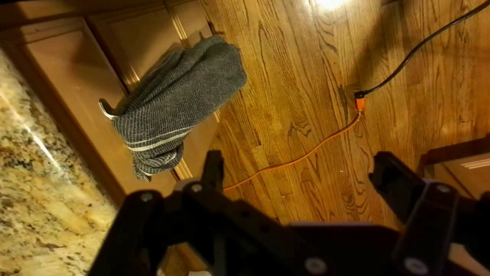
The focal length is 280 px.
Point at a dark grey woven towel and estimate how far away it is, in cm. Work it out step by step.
Location: (198, 77)
Edge pixels: (146, 76), (198, 123)
Apparent size = sqrt((198 - 146)^2 + (123 - 76)^2) = 70 px
Real size: about 11.6 cm
Distance = focal length * real size / apparent size = 280 * 11.6 / 70 = 46.4 cm
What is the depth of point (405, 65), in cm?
105.0
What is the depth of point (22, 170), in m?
0.252
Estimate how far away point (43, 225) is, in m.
0.287
